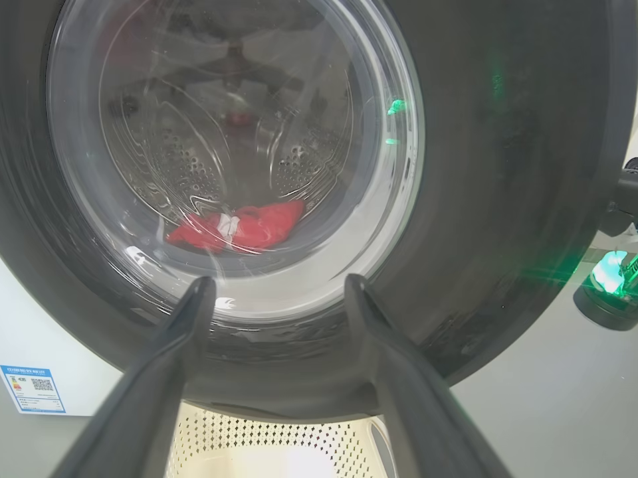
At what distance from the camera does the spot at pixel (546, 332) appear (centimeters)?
99.6 centimeters

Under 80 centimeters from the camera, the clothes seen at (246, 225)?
yes

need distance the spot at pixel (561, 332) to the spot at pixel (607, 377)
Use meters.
0.164 meters

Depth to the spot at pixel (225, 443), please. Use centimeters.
48.1 centimeters

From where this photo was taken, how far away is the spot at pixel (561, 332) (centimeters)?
101.5 centimeters

